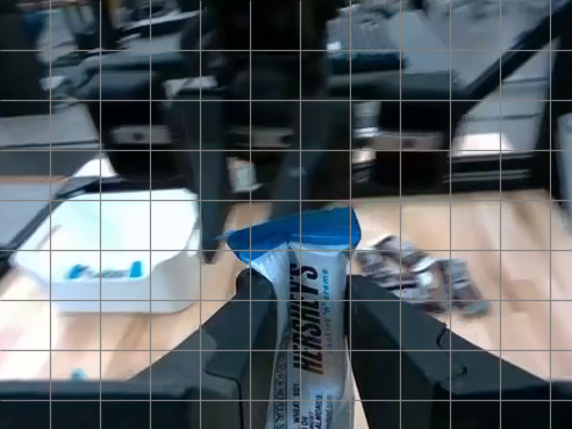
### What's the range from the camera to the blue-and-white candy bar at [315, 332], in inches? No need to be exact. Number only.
4

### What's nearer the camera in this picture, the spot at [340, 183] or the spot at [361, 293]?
spot at [361, 293]

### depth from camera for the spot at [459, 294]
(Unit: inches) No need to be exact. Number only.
17

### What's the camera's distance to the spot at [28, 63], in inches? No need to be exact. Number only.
140

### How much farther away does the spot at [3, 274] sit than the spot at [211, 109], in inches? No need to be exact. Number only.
14

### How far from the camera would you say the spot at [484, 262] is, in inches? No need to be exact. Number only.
19

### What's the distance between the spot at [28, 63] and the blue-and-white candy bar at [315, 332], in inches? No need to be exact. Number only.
170

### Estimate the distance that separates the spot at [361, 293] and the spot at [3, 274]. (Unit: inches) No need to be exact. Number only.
24

